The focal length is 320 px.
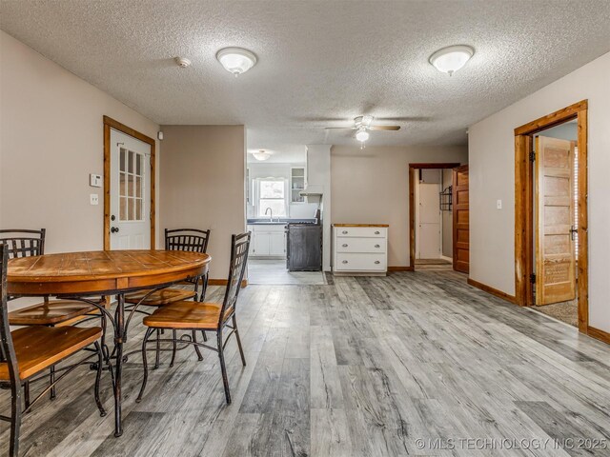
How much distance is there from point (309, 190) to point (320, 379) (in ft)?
14.1

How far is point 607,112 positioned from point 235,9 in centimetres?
297

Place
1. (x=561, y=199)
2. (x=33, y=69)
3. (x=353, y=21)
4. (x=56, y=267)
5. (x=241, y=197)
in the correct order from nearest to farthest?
(x=56, y=267) → (x=353, y=21) → (x=33, y=69) → (x=561, y=199) → (x=241, y=197)

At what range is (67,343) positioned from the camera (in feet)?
4.67

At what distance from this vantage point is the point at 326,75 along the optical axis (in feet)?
9.90

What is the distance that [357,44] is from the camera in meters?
2.47

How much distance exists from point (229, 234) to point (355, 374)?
10.2 feet

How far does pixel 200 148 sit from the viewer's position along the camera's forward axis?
15.5ft

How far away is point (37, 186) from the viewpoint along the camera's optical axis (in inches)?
105

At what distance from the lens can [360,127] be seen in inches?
166

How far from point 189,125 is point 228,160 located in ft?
2.57

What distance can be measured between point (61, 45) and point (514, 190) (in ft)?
15.2

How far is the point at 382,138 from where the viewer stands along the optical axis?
5.44 metres

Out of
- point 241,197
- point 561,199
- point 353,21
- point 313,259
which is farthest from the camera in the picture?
point 313,259

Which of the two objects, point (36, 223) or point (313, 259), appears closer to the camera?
point (36, 223)

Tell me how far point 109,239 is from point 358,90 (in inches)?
127

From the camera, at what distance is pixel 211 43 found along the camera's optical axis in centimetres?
246

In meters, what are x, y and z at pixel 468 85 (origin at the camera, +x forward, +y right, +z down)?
(3.23, 1.65, -1.45)

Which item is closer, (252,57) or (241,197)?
(252,57)

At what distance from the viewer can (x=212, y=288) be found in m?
4.43

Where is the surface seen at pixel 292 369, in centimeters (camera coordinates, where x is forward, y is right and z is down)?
(210, -8, 93)

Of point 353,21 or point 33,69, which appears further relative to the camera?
point 33,69

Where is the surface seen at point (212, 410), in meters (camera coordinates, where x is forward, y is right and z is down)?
(1.66, -0.48, 0.95)
